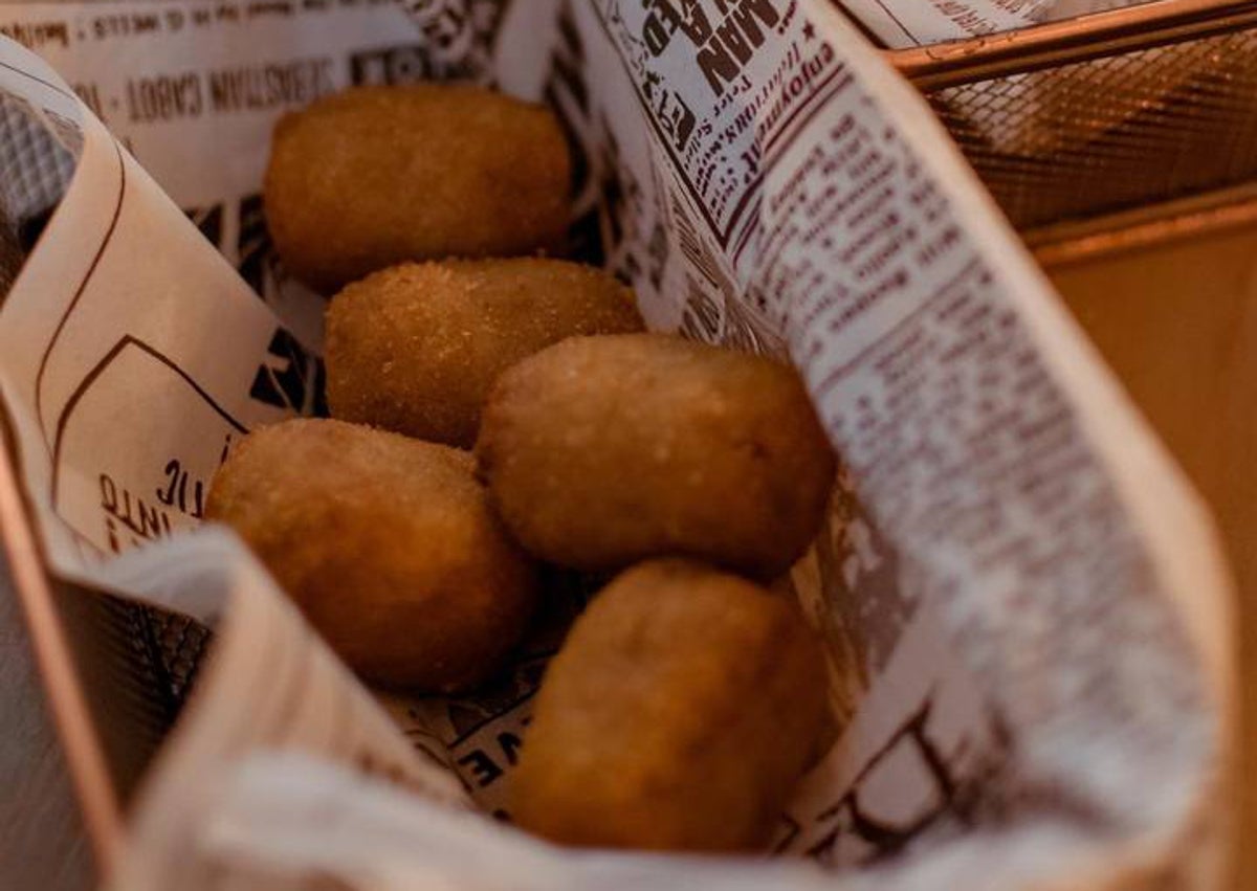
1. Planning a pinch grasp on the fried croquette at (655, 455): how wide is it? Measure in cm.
around 3.3 centimetres
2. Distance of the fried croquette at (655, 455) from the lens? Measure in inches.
around 13.7 inches
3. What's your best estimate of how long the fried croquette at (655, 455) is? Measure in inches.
around 2.1 inches
